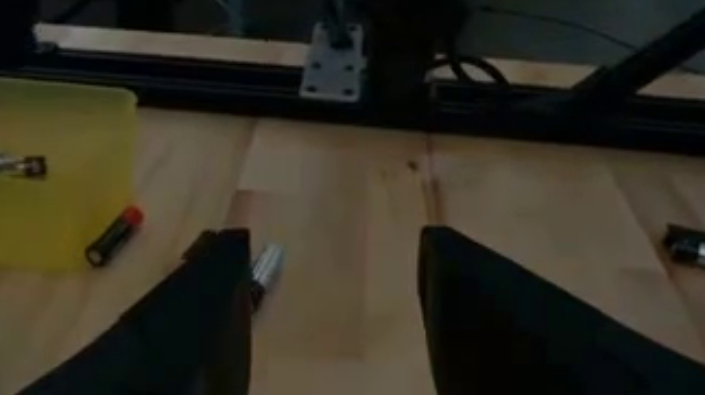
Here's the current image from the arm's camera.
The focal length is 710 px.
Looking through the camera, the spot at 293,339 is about 37.9 centimeters away.
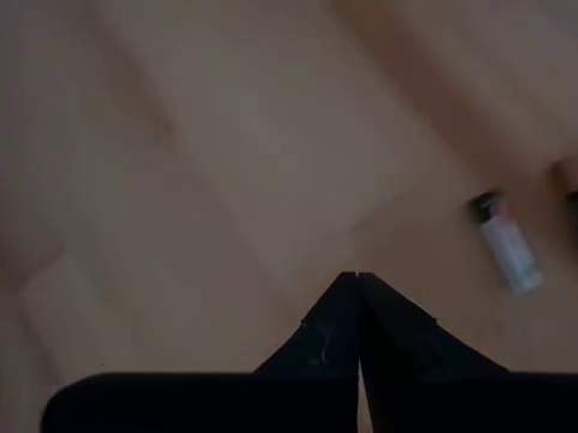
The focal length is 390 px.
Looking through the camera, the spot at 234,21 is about 23.1 centimeters away.
